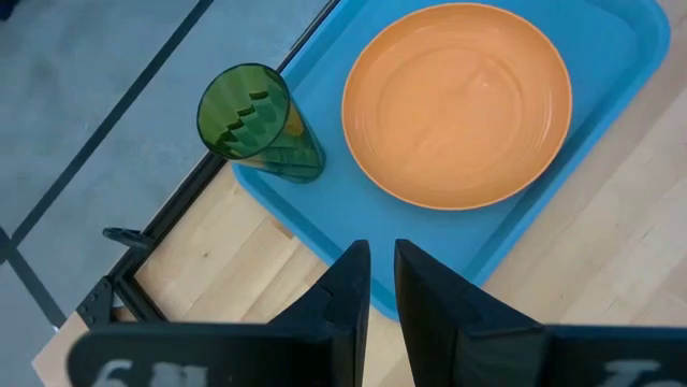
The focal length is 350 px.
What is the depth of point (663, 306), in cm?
33.6
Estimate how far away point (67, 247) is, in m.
1.640
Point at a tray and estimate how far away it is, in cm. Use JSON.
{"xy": [609, 33], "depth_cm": 39.2}
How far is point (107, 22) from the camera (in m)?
1.842
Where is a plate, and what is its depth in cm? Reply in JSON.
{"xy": [456, 106], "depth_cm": 41.1}
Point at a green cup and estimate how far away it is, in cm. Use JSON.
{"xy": [253, 130], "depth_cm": 36.7}
